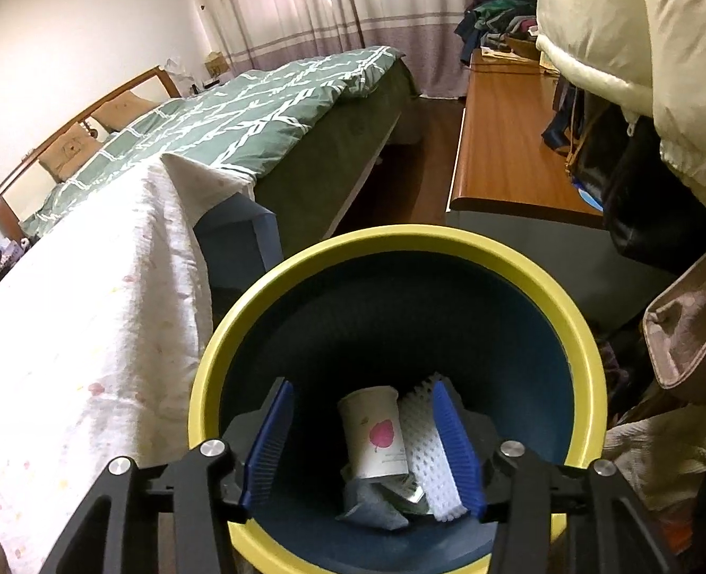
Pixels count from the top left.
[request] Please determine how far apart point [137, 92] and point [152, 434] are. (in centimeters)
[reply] 315 cm
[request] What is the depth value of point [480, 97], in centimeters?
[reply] 77 cm
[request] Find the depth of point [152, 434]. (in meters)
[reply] 0.15 m
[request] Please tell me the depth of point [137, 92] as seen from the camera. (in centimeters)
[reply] 201 cm
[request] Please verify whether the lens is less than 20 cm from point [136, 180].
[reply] No
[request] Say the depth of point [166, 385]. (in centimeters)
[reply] 19 cm
